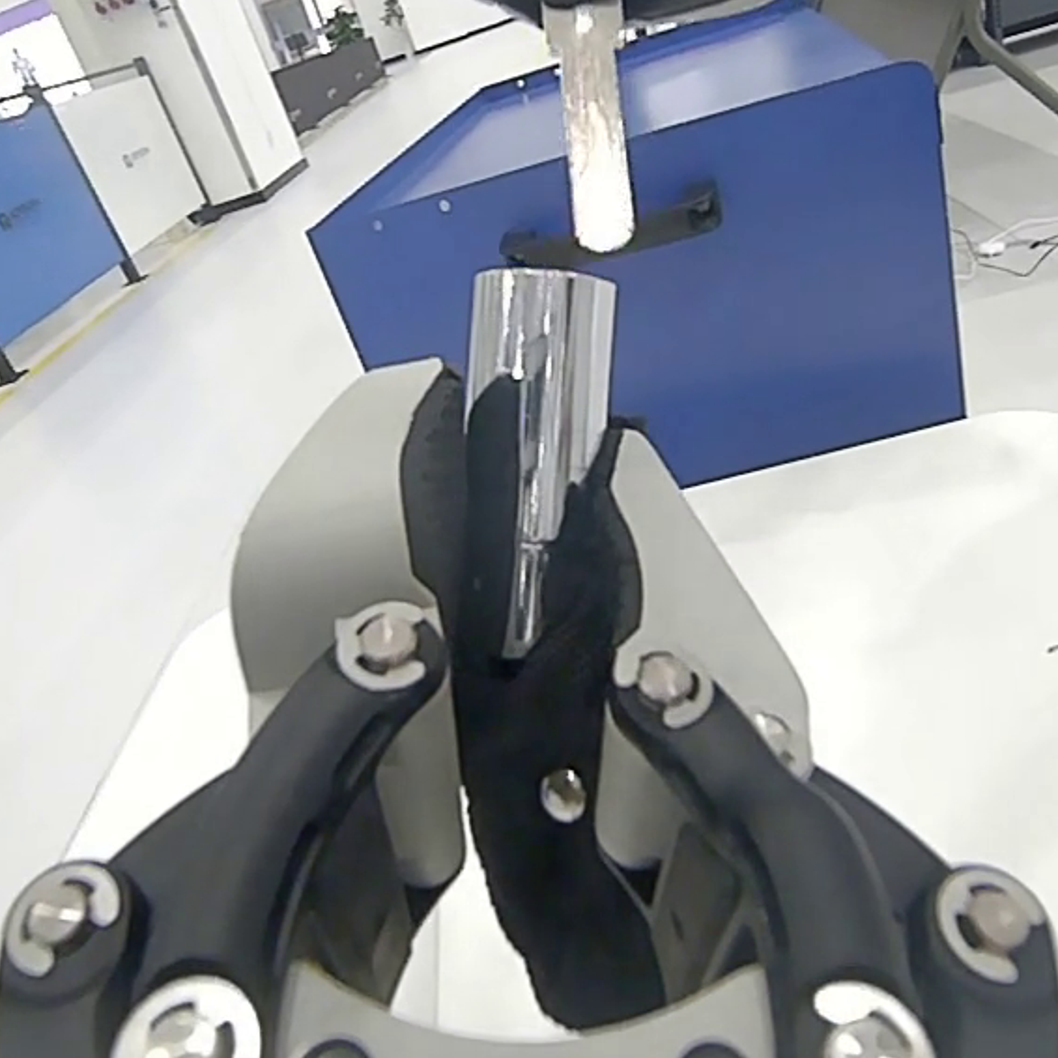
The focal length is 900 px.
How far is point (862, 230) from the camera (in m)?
0.554
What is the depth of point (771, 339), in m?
0.592
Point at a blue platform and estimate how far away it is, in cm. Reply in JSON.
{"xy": [784, 335], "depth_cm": 59.0}
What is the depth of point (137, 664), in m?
1.734
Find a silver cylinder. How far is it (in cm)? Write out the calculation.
Position in the image: (543, 328)
Opposite edges: (518, 657), (546, 269)
Apparent span = sqrt((546 - 518)**2 + (657 - 269)**2) = 389 px
Physical span ~ 5.1 cm
Distance from the camera = focal length * physical span / apparent span = 900 * 5.1 / 389 = 11.8 cm
